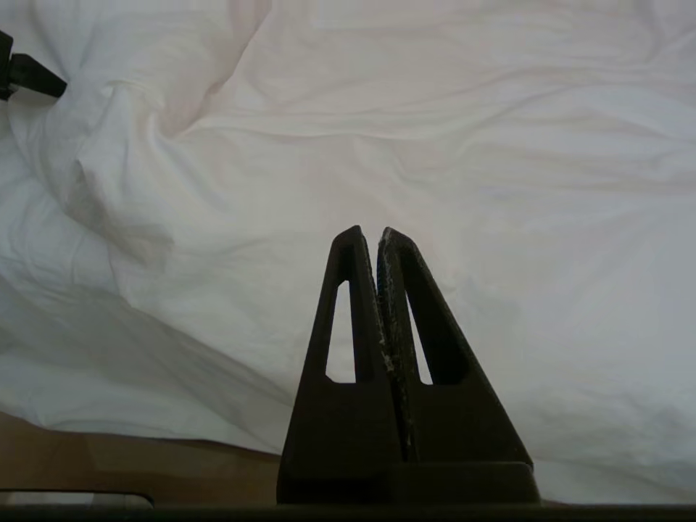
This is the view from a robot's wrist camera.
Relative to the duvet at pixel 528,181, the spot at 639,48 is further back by 26.8 centimeters.
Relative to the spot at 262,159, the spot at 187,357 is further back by 8.9 centimeters.
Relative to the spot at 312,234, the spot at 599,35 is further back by 33.9 centimeters.
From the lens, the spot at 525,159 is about 43.6 centimeters away.
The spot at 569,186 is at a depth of 40.4 centimeters.
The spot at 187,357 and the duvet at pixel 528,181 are 36.2 centimeters apart.
